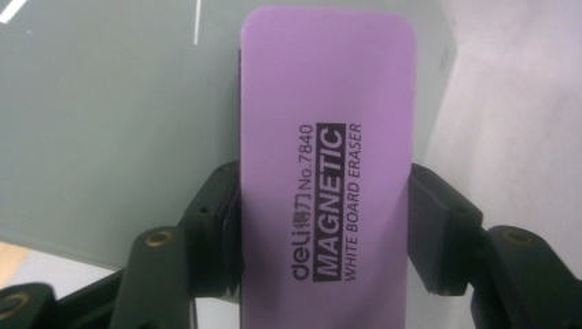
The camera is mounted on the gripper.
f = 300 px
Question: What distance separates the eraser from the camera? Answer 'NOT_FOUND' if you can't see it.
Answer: 3.2 inches.

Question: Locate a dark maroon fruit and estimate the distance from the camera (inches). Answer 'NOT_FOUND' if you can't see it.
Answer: NOT_FOUND

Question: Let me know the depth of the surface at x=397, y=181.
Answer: 3.4 inches.

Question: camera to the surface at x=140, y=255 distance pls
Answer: 2.4 inches.

